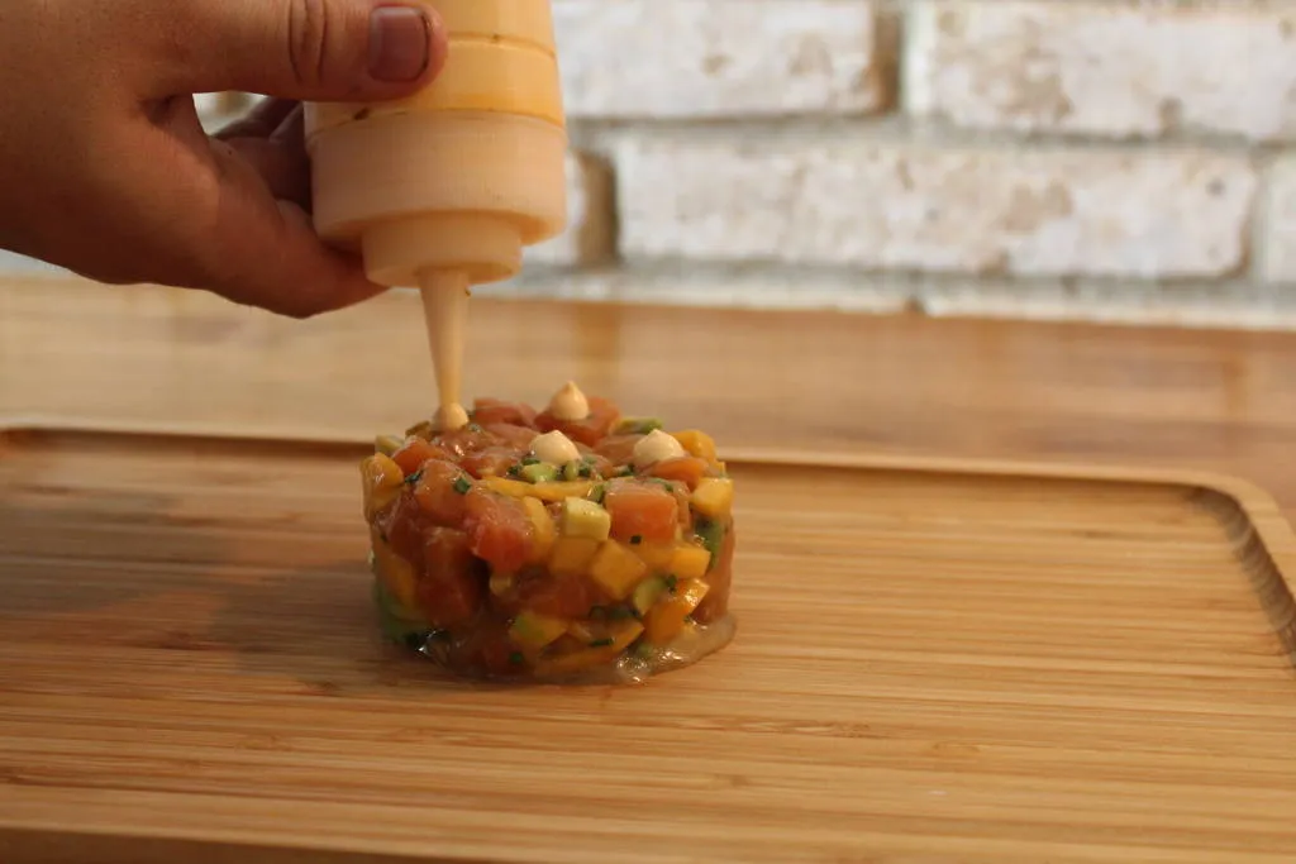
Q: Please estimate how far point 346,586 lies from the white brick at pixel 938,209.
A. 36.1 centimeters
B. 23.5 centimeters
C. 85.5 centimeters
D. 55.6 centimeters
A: A
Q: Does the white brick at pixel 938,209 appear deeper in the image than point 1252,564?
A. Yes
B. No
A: A
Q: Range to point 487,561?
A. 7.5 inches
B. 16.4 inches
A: B
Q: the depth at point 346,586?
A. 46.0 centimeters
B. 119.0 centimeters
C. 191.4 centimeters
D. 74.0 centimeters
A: A
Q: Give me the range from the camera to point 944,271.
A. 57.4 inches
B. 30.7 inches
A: B
